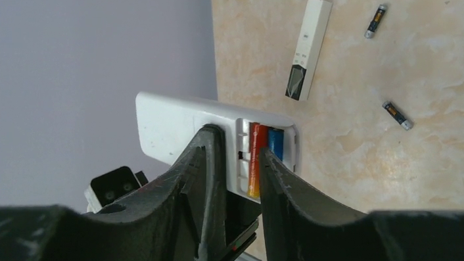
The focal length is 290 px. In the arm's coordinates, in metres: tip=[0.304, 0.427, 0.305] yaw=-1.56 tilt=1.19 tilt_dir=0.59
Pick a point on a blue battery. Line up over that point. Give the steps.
Blue battery: at (275, 133)
Going straight down, the gripper lands at: (438, 134)
Gap right in the image ≈ 0.014 m, after correcting for the viewing angle (in raw pixels, the point is left of the landing spot)
Gap up in the image ≈ 0.010 m
Image right, in the arm's axes = (cos(yaw), sin(yaw)) = (cos(-1.56), sin(-1.56)) = (0.011, -1.000)
Image up, in the arm's axes = (-sin(yaw), cos(yaw)) = (1.000, 0.011)
Move = gap right · image right + gap up · image up = 0.014 · (0.011, -1.000) + 0.010 · (1.000, 0.011) = (0.010, -0.014) m
Goal = tip + move = (0.304, 0.427) + (0.010, -0.014) = (0.314, 0.413) m
Distance to move = √(0.010² + (-0.014)²) = 0.017 m
Already lined up (within 0.02 m)? 0.017 < 0.02, so yes
